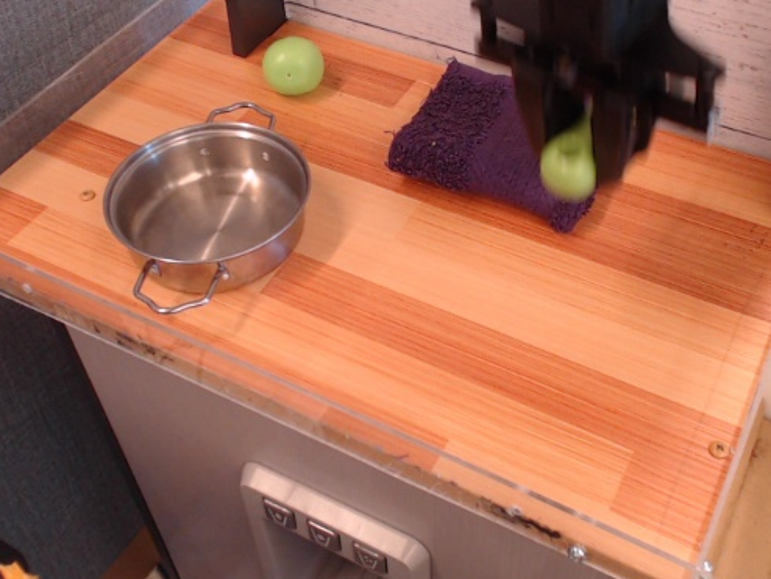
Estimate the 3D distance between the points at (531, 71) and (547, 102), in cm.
1.7
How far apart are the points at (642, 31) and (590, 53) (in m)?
0.022
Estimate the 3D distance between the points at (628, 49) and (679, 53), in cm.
1.8
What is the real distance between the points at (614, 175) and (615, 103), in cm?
3.8
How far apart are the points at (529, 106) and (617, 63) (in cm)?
5.0
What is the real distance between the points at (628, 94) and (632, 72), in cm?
1.2
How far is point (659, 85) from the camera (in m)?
0.350
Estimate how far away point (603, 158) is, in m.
0.367
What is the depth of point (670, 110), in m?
0.340
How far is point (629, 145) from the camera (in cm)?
35.4
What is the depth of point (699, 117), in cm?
33.5
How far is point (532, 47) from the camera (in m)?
0.363
